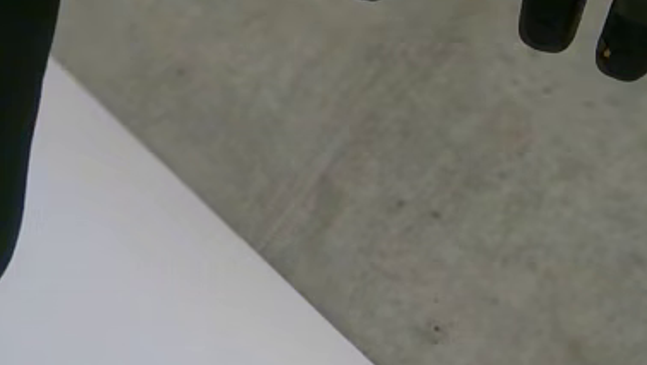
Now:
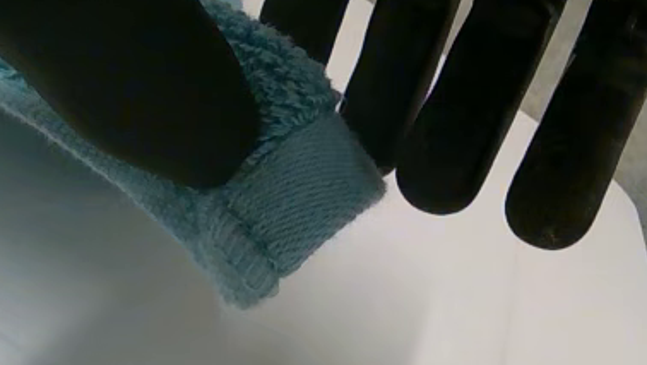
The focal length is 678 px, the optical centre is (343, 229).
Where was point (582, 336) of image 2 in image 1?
out of view
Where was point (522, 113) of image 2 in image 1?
out of view
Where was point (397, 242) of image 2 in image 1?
out of view
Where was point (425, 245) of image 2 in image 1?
out of view
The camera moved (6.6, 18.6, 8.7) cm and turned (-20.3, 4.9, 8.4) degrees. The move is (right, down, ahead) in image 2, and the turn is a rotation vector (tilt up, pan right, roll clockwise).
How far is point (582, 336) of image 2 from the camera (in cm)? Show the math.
In image 1: out of view, so can't triangulate
Estimated depth ≈ 37.7 cm
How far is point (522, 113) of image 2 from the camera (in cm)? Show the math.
In image 1: out of view, so can't triangulate
Estimated depth ≈ 66.3 cm
